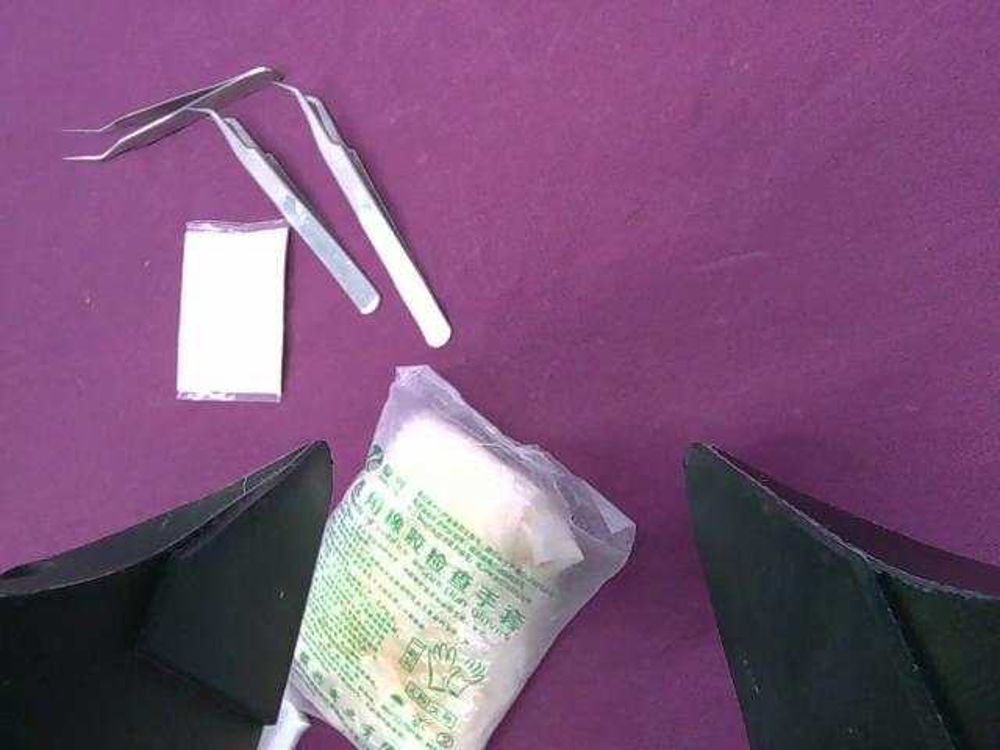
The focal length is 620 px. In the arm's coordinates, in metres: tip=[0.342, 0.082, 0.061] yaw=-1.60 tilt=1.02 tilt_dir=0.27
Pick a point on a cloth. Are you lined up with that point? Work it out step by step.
Cloth: at (707, 219)
Spot straight below the gripper: (571, 452)
Error right in the image ~ 0.043 m
Error up in the image ~ 0.067 m
Image right, in the arm's axes = (cos(yaw), sin(yaw)) = (cos(-1.60), sin(-1.60)) = (-0.029, -1.000)
Image up, in the arm's axes = (-sin(yaw), cos(yaw)) = (1.000, -0.029)
Move = error right * image right + error up * image up = 0.043 * (-0.029, -1.000) + 0.067 * (1.000, -0.029) = (0.066, -0.045) m
Goal = tip + move = (0.342, 0.082) + (0.066, -0.045) = (0.408, 0.037) m
Distance to move = sqrt(0.066**2 + (-0.045)**2) = 0.080 m
Lined up (within 0.02 m)? 0.080 >= 0.02, so no
